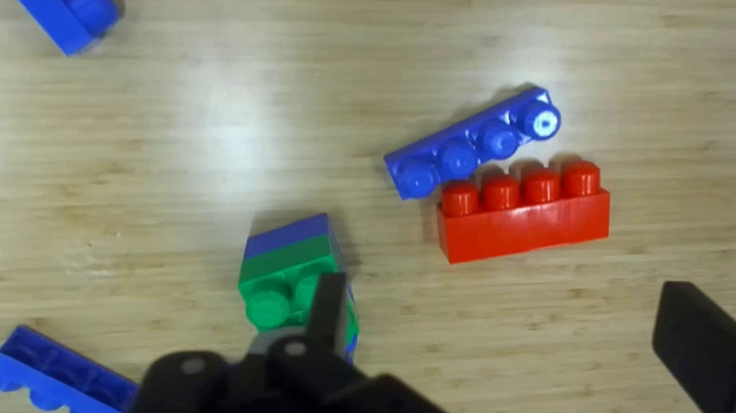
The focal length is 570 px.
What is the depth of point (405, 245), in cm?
45.7
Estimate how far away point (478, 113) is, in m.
0.42
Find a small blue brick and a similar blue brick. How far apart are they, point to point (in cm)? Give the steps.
Small blue brick: pixel (35, 364), depth ~ 41.3 cm
Similar blue brick: pixel (442, 159), depth ~ 39.6 cm
Gap in the image plane ~ 32.6 cm
Depth gap = 41.3 - 39.6 = 1.7 cm
Straight-line distance = sqrt(gap in the image plane**2 + depth gap**2) = sqrt(32.6**2 + 1.7**2) = 32.6 cm
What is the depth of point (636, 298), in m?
0.52
